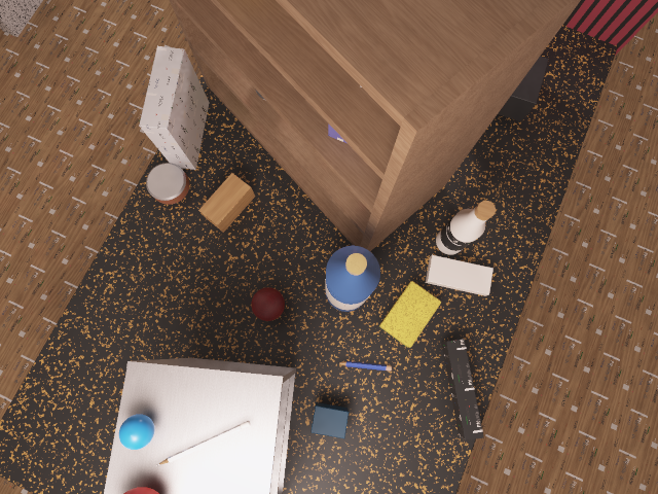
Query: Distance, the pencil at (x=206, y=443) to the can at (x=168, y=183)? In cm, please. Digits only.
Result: 57.0
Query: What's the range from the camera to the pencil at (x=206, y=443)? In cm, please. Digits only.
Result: 60.8
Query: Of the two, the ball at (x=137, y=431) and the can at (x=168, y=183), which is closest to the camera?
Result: ball
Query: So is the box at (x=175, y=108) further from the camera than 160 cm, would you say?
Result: No.
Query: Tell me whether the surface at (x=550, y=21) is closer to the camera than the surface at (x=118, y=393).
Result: Yes.
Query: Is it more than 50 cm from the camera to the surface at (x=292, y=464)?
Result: Yes.
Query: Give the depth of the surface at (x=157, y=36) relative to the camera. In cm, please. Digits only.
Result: 209.2
